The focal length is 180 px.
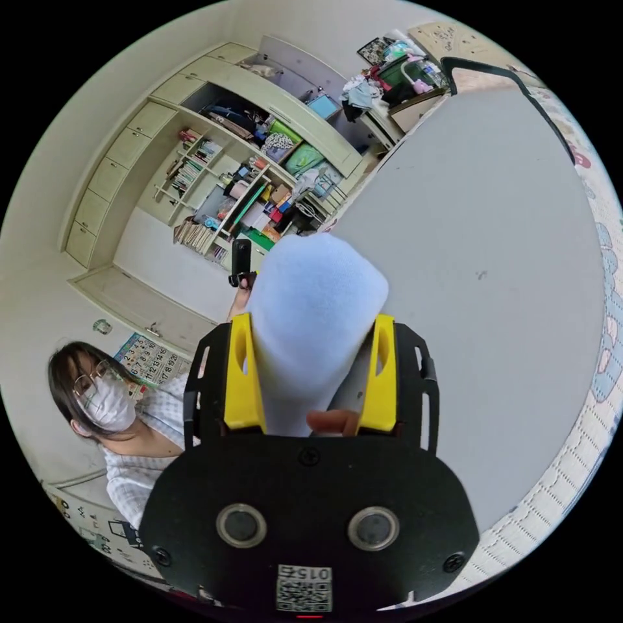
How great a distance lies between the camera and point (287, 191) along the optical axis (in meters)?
1.998

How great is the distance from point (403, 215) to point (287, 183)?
90.97 inches

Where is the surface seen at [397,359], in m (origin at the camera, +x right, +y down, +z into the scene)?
(0.041, 0.022, 0.081)

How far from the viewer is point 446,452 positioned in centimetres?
7.7

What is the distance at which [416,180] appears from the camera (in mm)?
246

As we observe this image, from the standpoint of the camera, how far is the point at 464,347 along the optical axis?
0.344 feet

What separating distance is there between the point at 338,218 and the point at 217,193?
2.522 meters

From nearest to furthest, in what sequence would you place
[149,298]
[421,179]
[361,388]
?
1. [361,388]
2. [421,179]
3. [149,298]

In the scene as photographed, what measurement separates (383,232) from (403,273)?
106 mm

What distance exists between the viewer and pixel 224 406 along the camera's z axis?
0.062 m

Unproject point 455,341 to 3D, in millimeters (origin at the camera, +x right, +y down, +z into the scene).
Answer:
(108, 20, 112)

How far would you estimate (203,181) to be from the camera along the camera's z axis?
1.946 metres

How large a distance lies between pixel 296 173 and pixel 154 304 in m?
2.827

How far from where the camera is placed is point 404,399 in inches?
2.55

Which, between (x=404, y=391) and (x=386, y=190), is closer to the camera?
(x=404, y=391)

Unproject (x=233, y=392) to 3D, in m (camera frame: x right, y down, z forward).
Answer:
(-0.032, 0.032, 0.067)

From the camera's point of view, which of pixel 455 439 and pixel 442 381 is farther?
pixel 442 381

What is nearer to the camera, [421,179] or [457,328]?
[457,328]

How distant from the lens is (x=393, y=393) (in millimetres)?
67

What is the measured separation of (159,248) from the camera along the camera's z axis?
2.132 meters

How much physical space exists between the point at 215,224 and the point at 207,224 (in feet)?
0.320

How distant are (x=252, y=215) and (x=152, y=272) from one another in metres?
1.858

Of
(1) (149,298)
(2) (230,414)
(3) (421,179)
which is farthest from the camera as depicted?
(1) (149,298)
